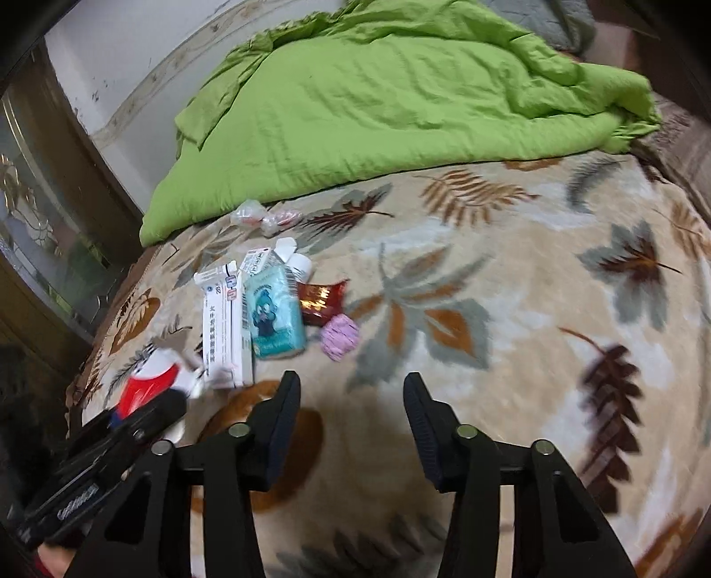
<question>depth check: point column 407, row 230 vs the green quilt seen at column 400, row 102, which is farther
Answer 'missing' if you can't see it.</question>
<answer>the green quilt seen at column 400, row 102</answer>
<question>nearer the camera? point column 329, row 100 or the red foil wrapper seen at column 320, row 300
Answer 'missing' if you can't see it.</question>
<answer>the red foil wrapper seen at column 320, row 300</answer>
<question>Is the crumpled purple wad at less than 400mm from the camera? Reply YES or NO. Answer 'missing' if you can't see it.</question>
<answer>YES</answer>
